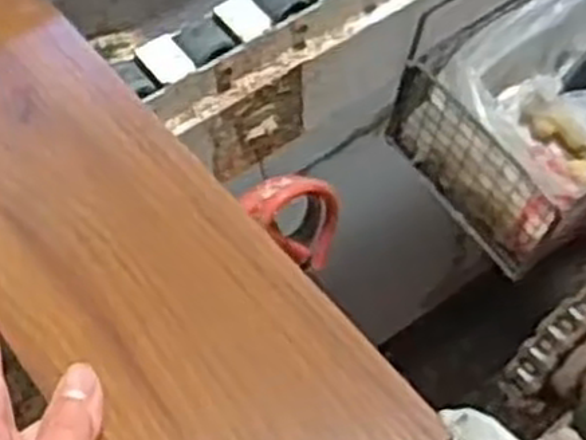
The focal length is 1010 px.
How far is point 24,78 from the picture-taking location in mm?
494

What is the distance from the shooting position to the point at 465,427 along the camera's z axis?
732mm

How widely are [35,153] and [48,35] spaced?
79 mm

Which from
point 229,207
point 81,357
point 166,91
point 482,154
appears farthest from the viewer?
point 482,154

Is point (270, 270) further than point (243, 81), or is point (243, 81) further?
point (243, 81)

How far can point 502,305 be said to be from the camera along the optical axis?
4.828ft

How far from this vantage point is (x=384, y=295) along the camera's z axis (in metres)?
1.277

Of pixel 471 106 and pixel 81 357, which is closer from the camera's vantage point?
pixel 81 357

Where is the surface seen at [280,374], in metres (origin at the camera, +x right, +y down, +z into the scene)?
(-0.005, 0.061, 0.398)

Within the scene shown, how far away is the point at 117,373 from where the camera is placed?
0.399m

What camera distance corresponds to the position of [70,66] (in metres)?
0.497

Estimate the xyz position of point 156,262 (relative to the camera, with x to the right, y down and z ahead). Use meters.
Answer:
(-0.059, 0.018, 0.428)

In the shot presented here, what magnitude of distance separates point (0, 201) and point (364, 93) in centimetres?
46.7

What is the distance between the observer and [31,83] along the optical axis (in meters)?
0.491

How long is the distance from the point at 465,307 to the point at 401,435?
1.126 meters

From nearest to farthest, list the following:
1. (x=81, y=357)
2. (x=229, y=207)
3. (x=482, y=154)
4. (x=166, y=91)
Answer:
(x=81, y=357) → (x=229, y=207) → (x=166, y=91) → (x=482, y=154)

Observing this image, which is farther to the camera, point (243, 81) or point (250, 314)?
point (243, 81)

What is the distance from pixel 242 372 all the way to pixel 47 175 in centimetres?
13.7

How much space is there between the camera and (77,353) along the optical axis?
0.404m

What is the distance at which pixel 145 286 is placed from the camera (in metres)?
0.422

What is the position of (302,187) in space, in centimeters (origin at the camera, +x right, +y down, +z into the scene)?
(0.5, -2.0, 61.3)

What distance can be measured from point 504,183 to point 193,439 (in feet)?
0.994
